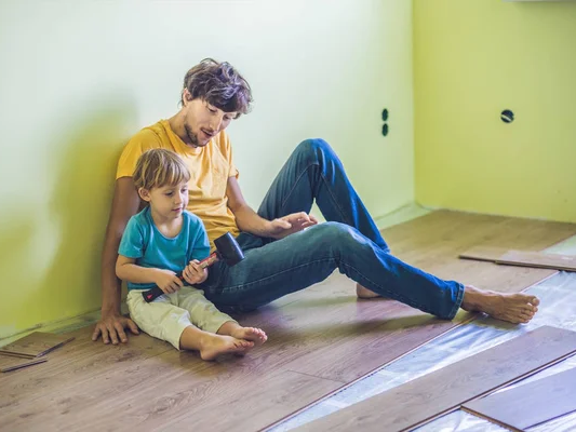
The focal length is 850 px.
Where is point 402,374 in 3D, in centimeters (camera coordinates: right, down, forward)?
(34, 47, 254)

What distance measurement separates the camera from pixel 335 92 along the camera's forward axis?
4.11 metres

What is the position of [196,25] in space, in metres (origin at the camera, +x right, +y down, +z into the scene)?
(-0.37, -0.76, 3.39)

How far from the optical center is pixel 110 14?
3068mm

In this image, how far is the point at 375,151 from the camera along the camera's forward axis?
4410 millimetres

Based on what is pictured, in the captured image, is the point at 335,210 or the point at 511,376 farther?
the point at 335,210

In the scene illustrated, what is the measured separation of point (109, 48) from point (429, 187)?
85.8 inches

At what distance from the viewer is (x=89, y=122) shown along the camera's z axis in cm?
305

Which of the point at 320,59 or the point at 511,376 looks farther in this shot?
the point at 320,59

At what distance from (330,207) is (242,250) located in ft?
1.22

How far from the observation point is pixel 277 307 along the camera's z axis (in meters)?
3.20

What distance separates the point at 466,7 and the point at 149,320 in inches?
96.6

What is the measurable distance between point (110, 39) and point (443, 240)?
182 cm

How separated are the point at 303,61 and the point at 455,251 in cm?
111

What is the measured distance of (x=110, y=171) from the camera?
10.3 ft

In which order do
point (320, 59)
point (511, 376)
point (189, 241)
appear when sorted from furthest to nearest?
point (320, 59) > point (189, 241) > point (511, 376)

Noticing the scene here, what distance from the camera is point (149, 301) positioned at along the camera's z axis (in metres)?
2.88

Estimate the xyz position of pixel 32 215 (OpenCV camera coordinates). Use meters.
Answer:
(-0.89, 0.00, 2.94)

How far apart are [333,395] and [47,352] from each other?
102 cm

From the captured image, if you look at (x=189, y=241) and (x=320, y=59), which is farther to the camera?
(x=320, y=59)

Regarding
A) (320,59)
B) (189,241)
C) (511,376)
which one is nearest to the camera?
(511,376)

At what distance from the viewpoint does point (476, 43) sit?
171 inches

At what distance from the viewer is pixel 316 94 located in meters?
4.00
